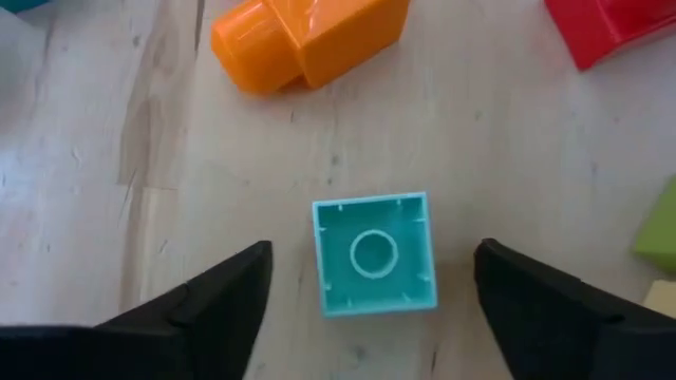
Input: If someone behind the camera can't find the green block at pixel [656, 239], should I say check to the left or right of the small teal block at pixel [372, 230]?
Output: right
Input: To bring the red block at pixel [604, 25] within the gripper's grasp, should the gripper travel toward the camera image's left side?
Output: no
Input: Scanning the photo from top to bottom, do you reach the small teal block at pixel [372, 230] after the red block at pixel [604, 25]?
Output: yes
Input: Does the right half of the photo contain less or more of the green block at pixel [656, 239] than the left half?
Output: more
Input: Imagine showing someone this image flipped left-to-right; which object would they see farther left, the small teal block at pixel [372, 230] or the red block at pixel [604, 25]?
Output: the red block
